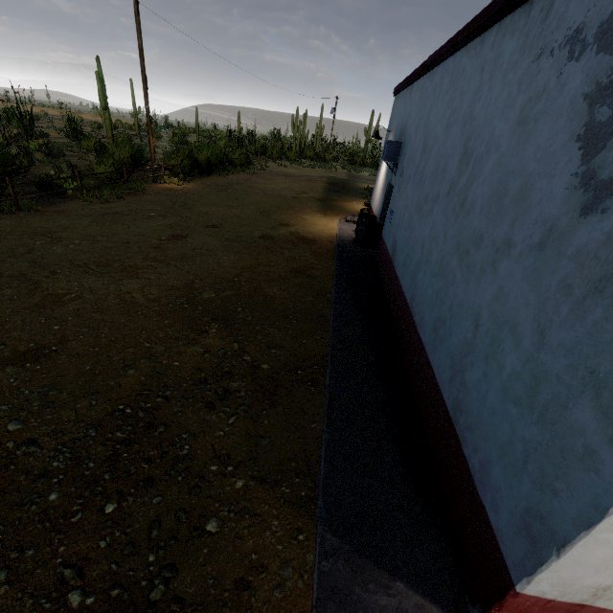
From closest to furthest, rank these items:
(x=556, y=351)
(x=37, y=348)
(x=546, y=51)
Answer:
1. (x=556, y=351)
2. (x=546, y=51)
3. (x=37, y=348)

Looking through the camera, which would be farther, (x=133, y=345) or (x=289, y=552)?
(x=133, y=345)

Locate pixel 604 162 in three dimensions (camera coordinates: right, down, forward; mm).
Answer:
(1938, -936, 1991)

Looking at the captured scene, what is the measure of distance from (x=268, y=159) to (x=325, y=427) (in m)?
33.6

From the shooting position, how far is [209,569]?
104 inches

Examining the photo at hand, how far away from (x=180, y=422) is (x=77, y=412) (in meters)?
1.25

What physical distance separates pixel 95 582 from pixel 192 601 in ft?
2.59

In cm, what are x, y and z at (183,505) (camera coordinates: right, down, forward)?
(-123, 198, 305)

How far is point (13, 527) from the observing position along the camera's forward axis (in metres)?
2.69

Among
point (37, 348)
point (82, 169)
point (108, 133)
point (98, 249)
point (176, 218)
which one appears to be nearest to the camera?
point (37, 348)

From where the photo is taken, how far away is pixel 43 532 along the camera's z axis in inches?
106

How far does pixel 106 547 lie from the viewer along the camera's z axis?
2668mm

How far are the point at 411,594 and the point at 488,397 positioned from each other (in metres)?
1.83

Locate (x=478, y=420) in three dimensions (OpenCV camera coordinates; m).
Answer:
(1.62, 1.07, 2.90)

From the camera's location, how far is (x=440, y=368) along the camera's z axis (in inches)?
153

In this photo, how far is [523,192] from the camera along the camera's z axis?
2.79 m

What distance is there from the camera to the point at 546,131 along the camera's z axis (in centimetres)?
262

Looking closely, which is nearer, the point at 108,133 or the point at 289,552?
the point at 289,552

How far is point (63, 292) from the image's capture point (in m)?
6.01

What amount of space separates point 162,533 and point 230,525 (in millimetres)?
608

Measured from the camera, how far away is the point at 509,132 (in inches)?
126

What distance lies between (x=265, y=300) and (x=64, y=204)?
10073 millimetres

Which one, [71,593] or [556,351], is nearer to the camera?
[556,351]
